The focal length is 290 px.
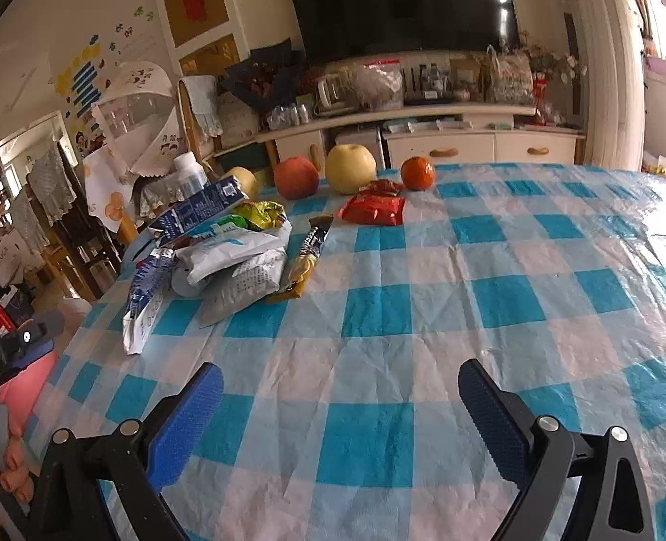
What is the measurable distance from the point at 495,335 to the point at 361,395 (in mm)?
108

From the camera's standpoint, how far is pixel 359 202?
0.363 metres

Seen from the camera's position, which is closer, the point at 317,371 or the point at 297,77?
the point at 317,371

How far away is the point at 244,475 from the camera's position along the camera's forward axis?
14.5cm

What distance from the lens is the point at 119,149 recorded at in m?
1.025

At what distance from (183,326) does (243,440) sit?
0.527ft

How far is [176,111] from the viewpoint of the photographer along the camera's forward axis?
1.135m

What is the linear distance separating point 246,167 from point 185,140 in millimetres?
409

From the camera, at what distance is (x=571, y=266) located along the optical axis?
0.217 meters

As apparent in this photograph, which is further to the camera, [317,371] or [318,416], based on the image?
[317,371]

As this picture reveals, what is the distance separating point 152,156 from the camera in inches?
45.45

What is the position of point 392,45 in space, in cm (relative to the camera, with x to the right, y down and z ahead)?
(30.7, -122.4, 119.5)

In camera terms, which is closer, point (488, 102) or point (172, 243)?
point (172, 243)

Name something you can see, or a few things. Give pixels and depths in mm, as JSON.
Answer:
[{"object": "pear", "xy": [350, 162], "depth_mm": 407}, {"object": "TV cabinet", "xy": [435, 136], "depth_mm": 1249}, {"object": "apple", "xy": [296, 178], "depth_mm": 452}, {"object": "snack bar wrapper", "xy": [305, 253], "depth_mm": 300}, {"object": "orange", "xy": [417, 173], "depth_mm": 390}, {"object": "red packet", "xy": [373, 206], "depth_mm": 354}]

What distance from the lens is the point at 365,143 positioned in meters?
1.307

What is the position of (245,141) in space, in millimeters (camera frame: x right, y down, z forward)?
(-494, -728, 1472)

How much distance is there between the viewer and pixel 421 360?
189mm

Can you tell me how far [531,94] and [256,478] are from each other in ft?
5.700
